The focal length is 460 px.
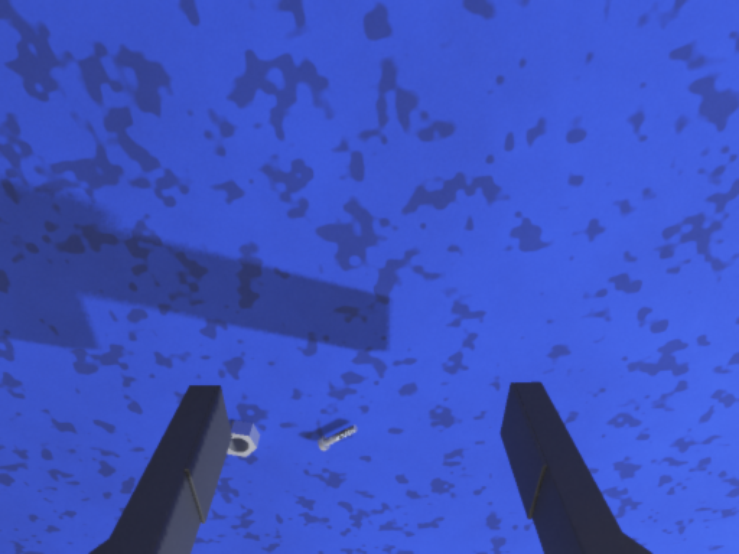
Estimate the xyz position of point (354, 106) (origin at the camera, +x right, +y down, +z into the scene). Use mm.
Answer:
(-4, -47, 124)

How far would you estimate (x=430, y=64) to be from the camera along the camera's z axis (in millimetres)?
119

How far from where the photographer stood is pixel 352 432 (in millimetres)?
184

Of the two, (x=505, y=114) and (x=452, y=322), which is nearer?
(x=505, y=114)

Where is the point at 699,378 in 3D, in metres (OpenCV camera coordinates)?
(0.126, 0.039, 0.174)

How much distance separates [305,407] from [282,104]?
0.377 ft

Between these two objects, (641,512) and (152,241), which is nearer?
(152,241)

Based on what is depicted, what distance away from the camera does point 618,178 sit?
0.13m

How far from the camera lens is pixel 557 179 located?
0.14 m

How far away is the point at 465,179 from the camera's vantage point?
0.442 ft

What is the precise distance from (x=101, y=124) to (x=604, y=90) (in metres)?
0.14

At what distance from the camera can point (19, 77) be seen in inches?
4.77

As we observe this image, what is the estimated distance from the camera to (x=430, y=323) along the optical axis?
0.16m

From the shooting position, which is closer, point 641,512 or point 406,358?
point 406,358

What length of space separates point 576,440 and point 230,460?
0.15m

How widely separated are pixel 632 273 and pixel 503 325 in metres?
0.04

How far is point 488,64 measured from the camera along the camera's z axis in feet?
0.39
